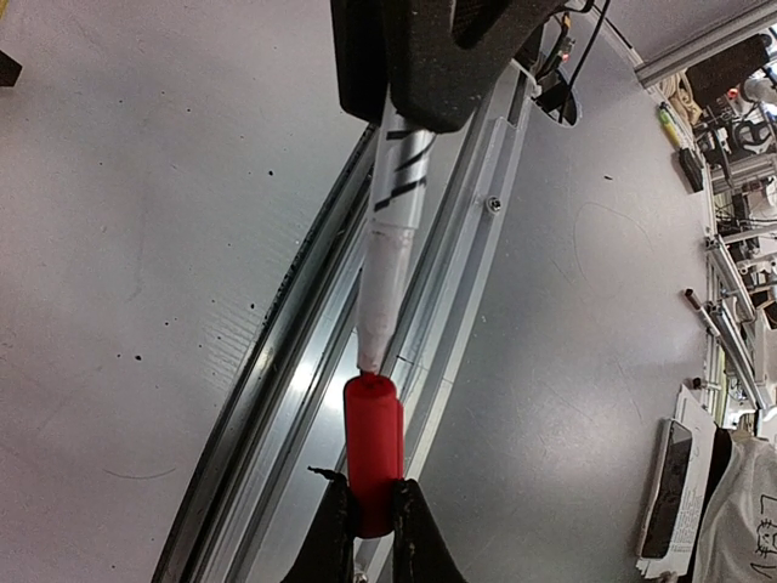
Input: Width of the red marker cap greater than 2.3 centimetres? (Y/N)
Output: N
